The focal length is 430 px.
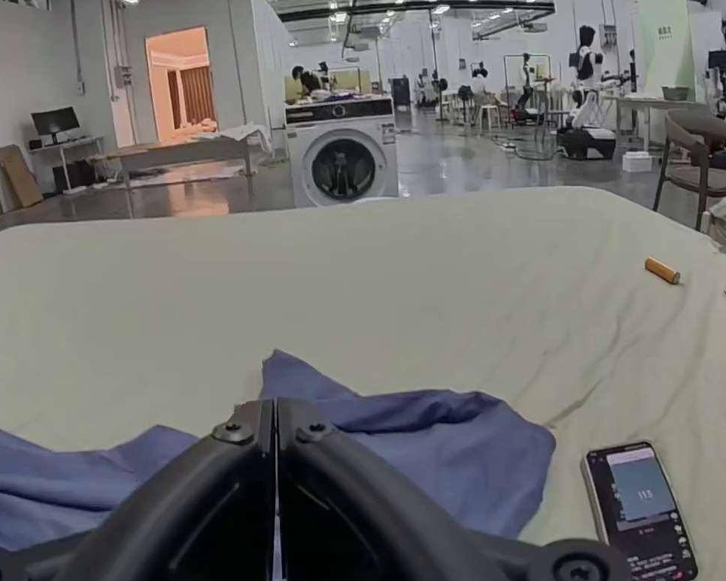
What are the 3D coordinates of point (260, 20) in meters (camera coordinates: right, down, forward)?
(-1.677, -4.733, 6.337)

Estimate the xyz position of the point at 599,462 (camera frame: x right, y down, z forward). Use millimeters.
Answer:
(213, 157, 333)

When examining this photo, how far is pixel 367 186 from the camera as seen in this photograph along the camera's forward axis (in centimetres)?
238.2

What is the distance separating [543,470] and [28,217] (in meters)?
5.453

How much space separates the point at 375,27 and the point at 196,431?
28.710 feet

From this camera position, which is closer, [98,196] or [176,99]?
[98,196]

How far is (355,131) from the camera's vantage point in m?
2.170

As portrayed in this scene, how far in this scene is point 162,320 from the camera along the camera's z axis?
2.025 feet

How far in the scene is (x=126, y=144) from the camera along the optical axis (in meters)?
6.066

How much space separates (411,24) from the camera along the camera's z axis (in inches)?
292.25

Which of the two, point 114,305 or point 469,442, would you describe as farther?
point 114,305

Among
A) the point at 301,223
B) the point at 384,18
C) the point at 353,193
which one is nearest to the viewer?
the point at 301,223

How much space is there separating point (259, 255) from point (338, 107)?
5.061 feet

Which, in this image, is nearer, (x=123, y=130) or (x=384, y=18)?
(x=123, y=130)

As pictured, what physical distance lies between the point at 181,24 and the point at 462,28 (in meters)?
5.428

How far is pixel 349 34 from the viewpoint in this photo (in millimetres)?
7245

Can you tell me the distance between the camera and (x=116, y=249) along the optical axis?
3.072 feet

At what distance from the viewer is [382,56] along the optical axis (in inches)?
300.83

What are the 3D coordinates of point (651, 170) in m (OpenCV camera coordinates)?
(3.181, -1.115, 3.906)

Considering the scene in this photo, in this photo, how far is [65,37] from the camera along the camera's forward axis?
4.882m

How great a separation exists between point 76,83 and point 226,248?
22.633ft

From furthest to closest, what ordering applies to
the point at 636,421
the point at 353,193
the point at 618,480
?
1. the point at 353,193
2. the point at 636,421
3. the point at 618,480

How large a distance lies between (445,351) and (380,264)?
29.8 centimetres
